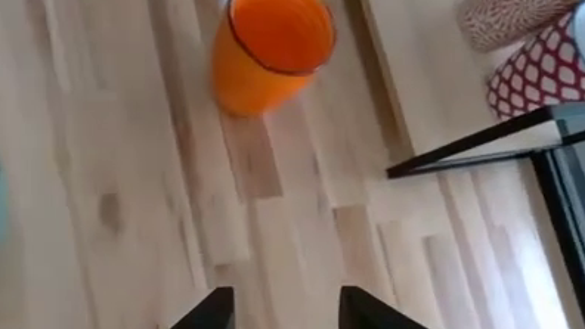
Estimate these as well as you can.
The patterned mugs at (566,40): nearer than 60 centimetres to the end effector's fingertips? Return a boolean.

true

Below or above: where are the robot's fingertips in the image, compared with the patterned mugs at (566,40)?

below

